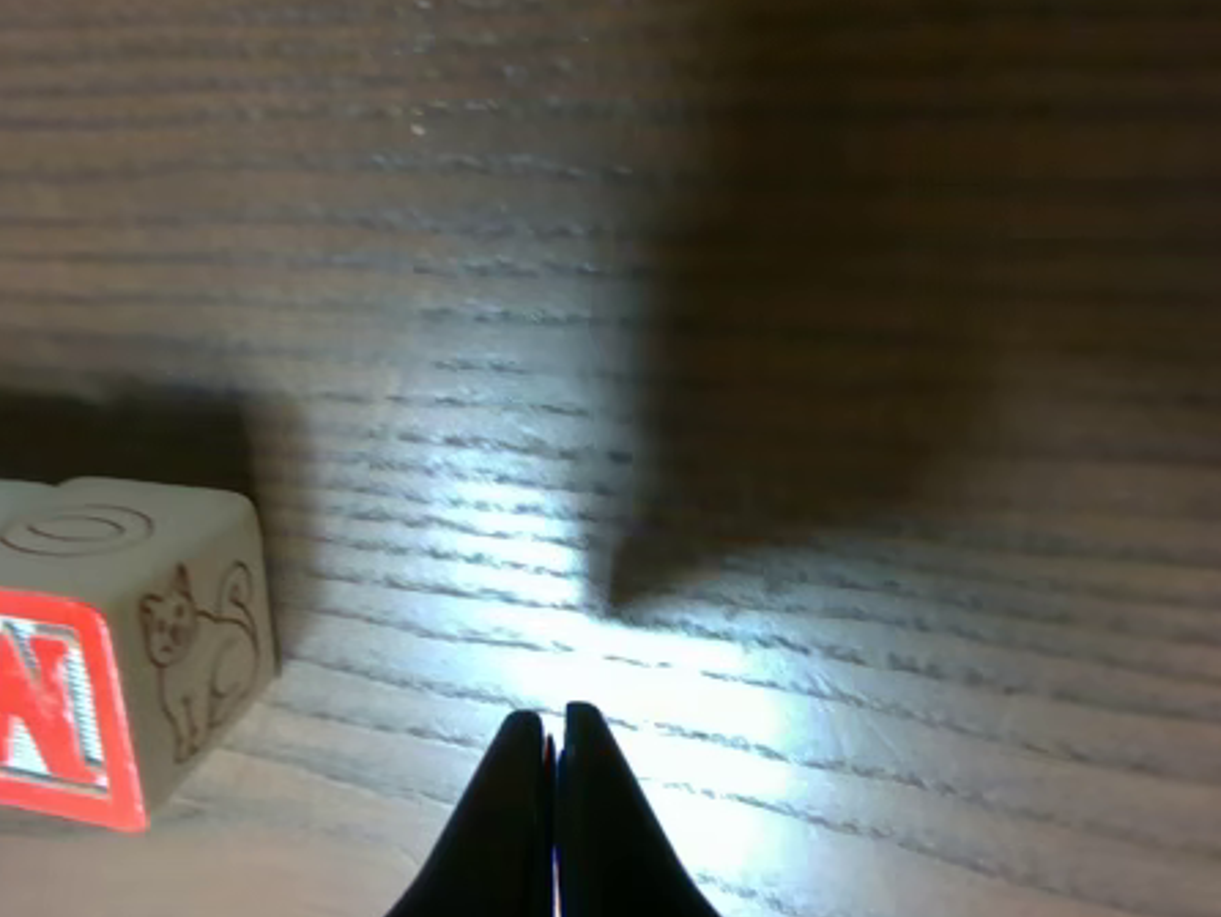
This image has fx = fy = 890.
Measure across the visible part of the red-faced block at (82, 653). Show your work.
Real size ~ 4.4 cm
Opposite edges: (62, 485), (104, 824)
Size in the image = sqrt((104 - 62)**2 + (824 - 485)**2) = 342 px
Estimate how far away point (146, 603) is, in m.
0.096
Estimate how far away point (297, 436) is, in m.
0.113
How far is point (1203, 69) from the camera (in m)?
0.077
